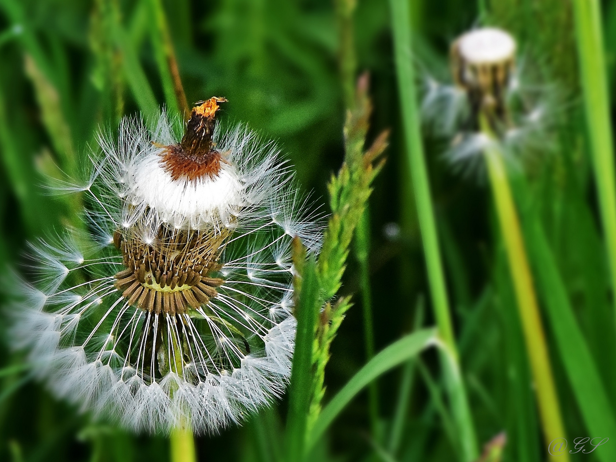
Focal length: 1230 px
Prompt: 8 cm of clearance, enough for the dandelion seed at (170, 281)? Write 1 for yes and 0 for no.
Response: 1

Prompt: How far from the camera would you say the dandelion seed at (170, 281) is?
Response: Approx. 15.3 cm

